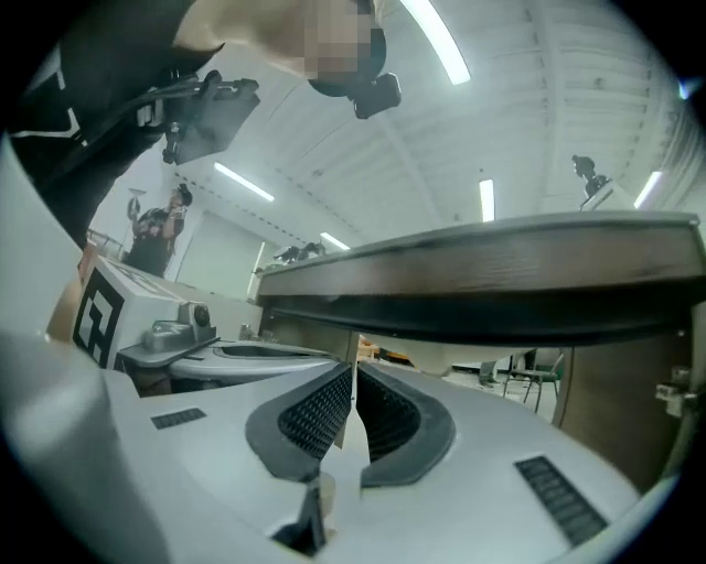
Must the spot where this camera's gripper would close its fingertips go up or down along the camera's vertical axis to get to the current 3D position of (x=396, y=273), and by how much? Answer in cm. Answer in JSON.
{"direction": "up", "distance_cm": 6.1}

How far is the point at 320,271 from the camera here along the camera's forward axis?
0.863ft

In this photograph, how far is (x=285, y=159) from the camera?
7.051 feet

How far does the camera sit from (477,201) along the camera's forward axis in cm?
226.9

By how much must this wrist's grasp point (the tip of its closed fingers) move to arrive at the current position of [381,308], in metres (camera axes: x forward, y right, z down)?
(0.076, 0.038, -0.022)

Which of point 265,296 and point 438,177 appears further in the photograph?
point 438,177

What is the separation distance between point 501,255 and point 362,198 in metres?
3.091

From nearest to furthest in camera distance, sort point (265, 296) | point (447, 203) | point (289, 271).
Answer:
point (289, 271), point (265, 296), point (447, 203)

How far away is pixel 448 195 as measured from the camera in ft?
7.726

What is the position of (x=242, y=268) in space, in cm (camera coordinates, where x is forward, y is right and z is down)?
(374.9, -280.6, -33.3)

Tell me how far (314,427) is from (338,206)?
11.357 ft

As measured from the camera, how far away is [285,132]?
171.4 centimetres

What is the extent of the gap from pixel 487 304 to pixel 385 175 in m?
2.732

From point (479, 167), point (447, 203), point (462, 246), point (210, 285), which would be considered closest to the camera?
point (462, 246)

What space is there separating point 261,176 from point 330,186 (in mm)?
1239

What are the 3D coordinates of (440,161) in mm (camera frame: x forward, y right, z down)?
(1834, 1185, -1639)

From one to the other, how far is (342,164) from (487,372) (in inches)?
141.97

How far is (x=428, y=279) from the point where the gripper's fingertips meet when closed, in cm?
10.9

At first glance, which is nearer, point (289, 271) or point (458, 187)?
point (289, 271)

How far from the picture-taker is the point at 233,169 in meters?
2.115

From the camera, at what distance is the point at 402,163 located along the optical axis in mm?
2014

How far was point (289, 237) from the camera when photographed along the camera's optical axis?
4.610m

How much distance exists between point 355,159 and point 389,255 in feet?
8.348

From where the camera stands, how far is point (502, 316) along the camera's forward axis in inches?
4.38

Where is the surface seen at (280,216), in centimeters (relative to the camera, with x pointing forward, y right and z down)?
(369.5, -175.6, -157.1)

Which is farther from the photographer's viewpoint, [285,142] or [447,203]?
[447,203]

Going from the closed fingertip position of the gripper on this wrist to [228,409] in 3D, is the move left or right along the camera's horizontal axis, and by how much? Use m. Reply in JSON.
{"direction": "left", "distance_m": 0.040}
